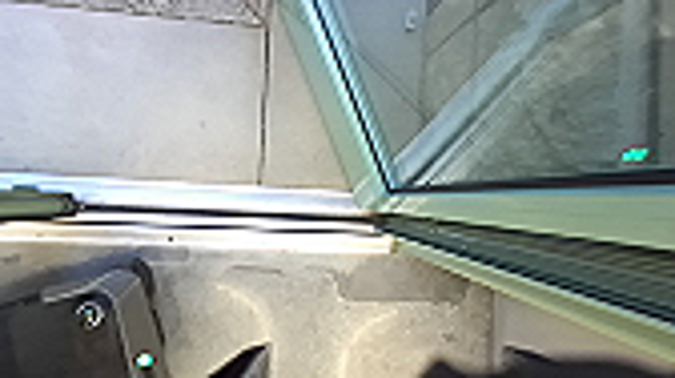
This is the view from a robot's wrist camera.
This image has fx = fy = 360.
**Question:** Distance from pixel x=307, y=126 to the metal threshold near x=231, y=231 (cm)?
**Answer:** About 40.1 centimeters, straight-line.

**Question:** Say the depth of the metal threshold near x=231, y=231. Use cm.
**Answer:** I'd say 111.2 centimeters.

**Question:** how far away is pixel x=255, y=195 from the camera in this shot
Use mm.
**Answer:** Its depth is about 1116 millimeters.

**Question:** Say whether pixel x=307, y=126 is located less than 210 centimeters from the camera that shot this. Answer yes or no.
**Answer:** yes

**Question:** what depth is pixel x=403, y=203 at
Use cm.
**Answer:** Close to 79.6 centimeters.

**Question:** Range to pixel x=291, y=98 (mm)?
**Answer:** Depth: 1138 millimeters.

